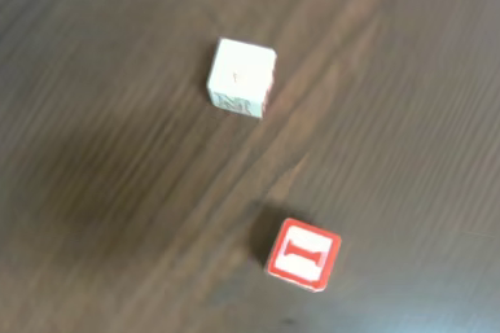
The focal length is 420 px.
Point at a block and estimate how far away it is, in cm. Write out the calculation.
Pixel: (240, 83)
Edge pixels: (233, 110), (249, 44)
Size in pixels = sqrt((249 - 233)**2 + (110 - 44)**2) = 68 px
Physical size ~ 3.6 cm
Depth = focal length * physical size / size in pixels = 420 * 3.6 / 68 = 22.2 cm
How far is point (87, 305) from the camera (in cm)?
24.3
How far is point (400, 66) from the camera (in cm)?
25.3
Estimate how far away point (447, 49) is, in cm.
25.4
